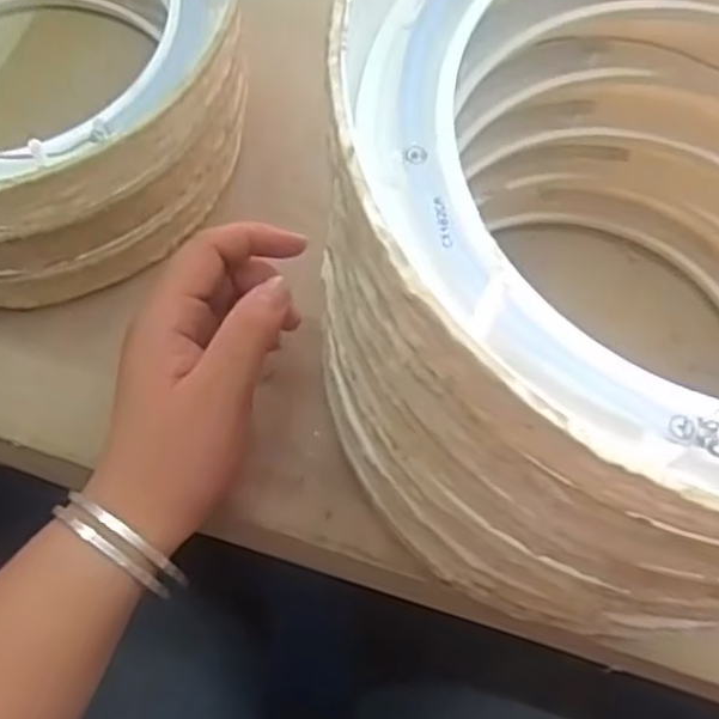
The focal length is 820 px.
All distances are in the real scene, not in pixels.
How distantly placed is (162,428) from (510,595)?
137mm

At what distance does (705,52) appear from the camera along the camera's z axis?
0.302 metres

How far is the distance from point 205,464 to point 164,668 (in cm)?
17.5

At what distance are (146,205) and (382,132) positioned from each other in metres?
0.150

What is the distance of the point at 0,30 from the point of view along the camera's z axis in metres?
0.399

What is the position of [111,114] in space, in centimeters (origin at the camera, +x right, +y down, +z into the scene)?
(-9.8, -9.7, 31.5)

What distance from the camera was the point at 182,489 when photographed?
11.05 inches

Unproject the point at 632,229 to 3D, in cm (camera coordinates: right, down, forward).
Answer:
(12.4, -6.0, 38.3)

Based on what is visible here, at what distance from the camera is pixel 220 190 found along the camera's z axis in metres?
0.385

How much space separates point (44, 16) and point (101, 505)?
27.4 cm

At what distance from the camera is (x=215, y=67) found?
32.0 centimetres

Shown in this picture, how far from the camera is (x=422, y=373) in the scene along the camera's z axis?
192 millimetres

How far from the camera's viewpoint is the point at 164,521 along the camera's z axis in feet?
0.928

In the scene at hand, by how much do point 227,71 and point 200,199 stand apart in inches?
2.28

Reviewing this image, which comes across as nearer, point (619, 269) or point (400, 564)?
point (400, 564)

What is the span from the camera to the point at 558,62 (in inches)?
12.04

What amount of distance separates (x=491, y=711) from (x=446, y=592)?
0.141m

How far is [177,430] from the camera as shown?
277mm

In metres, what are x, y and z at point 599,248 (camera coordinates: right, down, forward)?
(0.114, -0.053, 0.398)
